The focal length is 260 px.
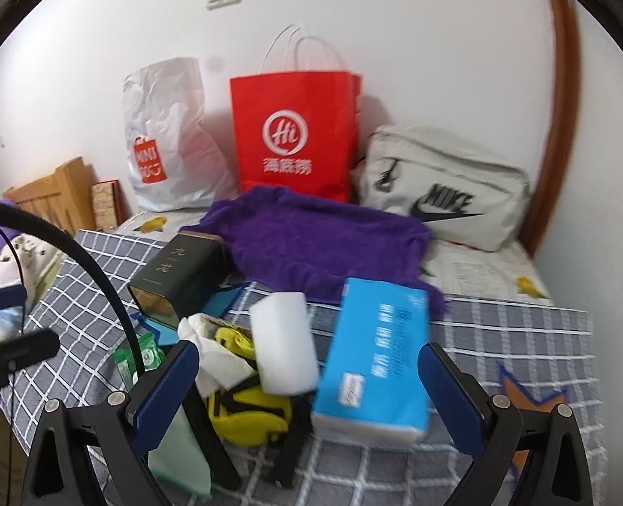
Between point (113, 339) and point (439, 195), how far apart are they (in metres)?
0.54

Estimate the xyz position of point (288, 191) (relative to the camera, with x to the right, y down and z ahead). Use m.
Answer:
(-0.045, -0.121, 0.507)

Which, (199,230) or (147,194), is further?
(147,194)

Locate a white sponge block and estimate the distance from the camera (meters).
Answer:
(283, 346), 0.197 meters

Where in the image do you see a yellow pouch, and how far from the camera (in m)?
[251, 418], 0.168 m

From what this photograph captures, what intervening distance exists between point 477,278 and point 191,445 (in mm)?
435

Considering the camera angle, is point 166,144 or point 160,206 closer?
point 166,144

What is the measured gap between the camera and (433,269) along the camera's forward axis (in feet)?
1.26

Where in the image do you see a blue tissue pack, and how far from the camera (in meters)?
[377,353], 0.199 meters

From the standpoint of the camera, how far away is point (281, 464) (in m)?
0.16

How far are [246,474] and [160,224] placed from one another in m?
0.49

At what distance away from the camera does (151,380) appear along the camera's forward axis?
0.225ft

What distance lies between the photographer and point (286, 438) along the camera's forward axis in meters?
0.17

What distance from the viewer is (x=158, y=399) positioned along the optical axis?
0.213 feet

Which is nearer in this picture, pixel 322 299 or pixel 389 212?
pixel 322 299

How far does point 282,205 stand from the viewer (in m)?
0.52

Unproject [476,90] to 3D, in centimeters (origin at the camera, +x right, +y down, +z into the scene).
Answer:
(35.7, -36.2, 41.3)

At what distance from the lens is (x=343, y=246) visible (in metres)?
0.41

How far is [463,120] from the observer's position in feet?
1.52

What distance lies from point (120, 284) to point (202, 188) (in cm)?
25.6
